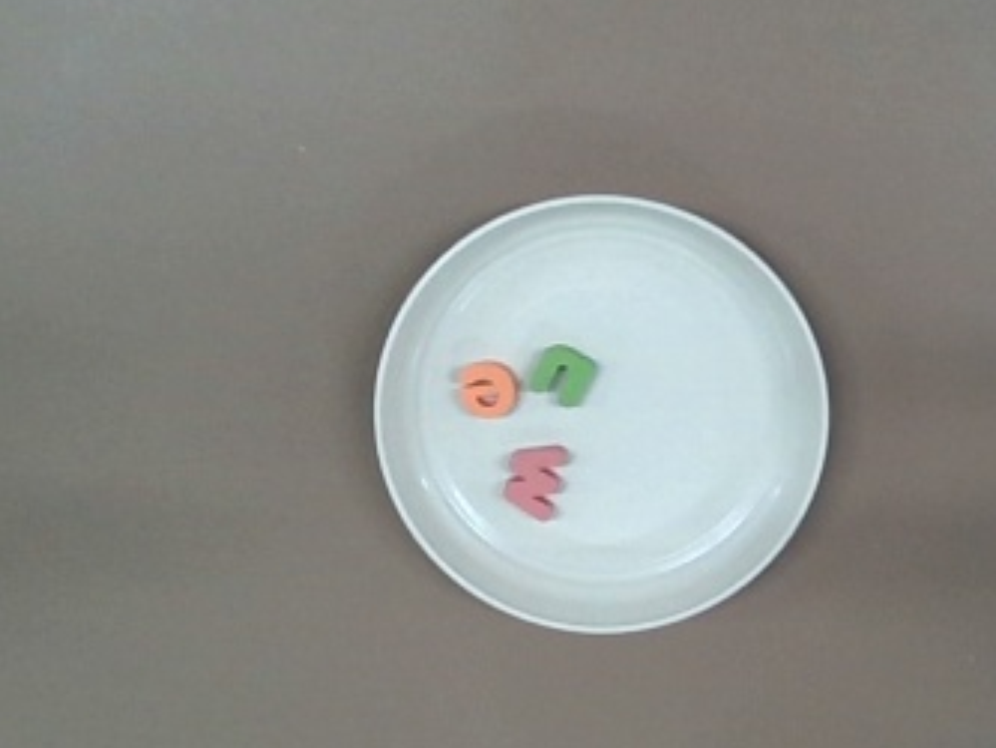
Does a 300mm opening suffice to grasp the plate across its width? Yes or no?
yes
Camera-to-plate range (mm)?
about 535mm
